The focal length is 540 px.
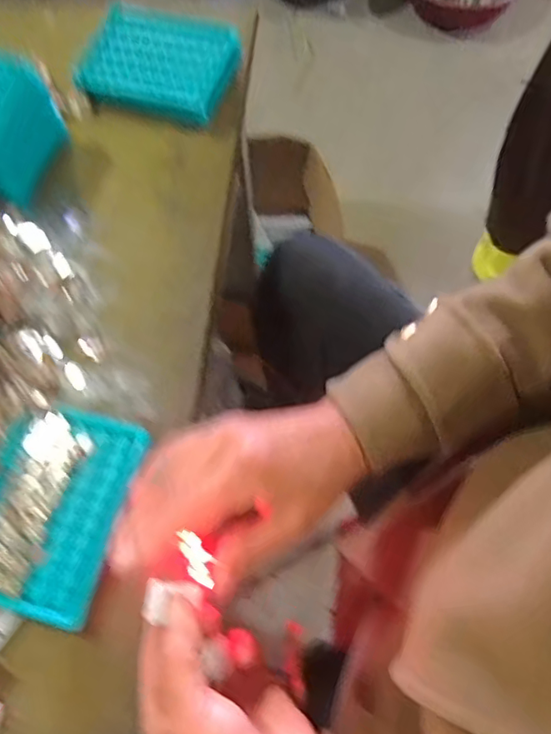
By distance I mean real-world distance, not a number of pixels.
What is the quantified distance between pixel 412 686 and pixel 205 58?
0.502 meters

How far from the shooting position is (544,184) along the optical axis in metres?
1.137

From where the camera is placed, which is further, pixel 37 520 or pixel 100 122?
pixel 100 122

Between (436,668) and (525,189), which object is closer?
(436,668)

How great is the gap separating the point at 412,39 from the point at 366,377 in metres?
1.570

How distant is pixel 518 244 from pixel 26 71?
1137mm

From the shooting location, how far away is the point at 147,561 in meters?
0.275

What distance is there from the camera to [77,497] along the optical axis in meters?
0.354

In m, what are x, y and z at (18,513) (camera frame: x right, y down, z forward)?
(-0.167, 0.096, 0.348)

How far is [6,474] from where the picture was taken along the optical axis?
356 millimetres

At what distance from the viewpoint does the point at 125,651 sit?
1.108ft

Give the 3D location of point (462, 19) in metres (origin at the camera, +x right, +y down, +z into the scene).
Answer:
(0.503, -0.935, 1.510)

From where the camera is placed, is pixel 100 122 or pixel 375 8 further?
pixel 375 8

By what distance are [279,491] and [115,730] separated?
0.183m

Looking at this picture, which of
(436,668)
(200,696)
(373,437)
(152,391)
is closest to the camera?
(436,668)

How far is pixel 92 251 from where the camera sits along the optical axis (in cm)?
44.5

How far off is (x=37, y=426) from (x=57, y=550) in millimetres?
85

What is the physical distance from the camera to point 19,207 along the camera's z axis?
0.441m

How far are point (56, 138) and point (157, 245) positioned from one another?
130 millimetres

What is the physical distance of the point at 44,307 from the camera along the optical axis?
0.420 m

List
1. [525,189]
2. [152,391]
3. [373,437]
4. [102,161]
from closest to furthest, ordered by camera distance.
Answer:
[373,437] → [152,391] → [102,161] → [525,189]

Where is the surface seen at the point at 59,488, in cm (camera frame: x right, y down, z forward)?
(-14.3, 8.1, 35.5)

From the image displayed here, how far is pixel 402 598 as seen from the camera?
0.352 m
